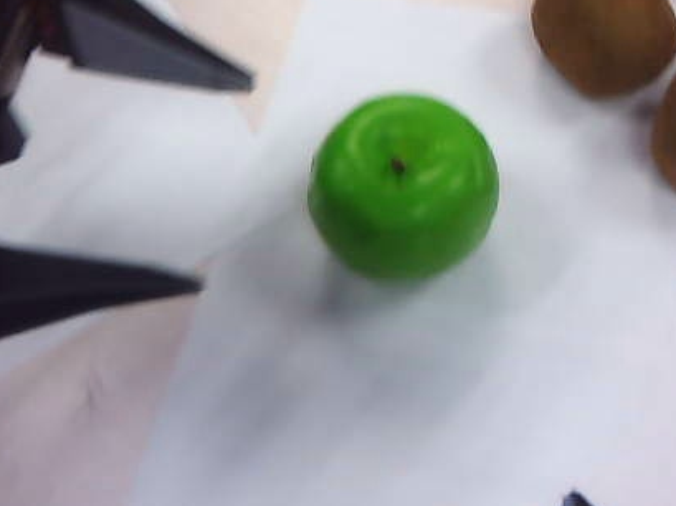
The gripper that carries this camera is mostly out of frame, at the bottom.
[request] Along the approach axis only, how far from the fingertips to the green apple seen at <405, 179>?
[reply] 19.3 cm
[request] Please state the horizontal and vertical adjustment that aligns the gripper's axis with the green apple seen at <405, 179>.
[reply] right 3.2 cm, down 6.1 cm
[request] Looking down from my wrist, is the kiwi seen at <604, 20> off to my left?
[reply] no
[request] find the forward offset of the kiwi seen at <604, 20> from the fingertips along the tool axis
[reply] 27.7 cm
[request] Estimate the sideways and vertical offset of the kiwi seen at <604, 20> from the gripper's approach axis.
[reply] right 12.4 cm, down 2.4 cm
